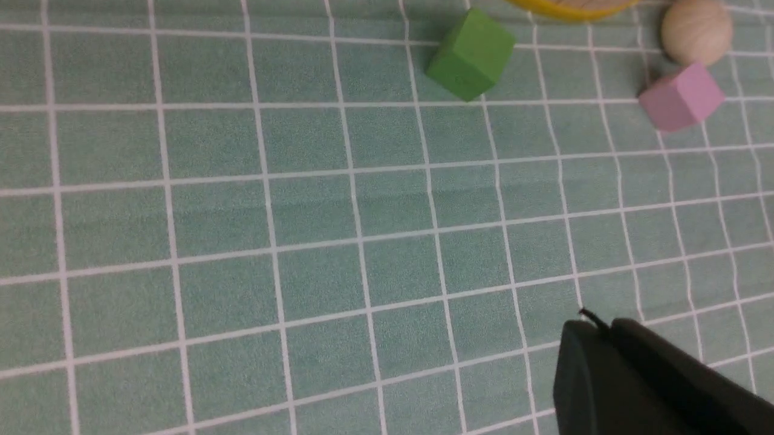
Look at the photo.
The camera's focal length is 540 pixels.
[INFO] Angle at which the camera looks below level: 67°
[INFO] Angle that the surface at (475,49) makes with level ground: 1°
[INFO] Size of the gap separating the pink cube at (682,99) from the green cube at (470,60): 4.9 inches
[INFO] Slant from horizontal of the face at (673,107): 83°
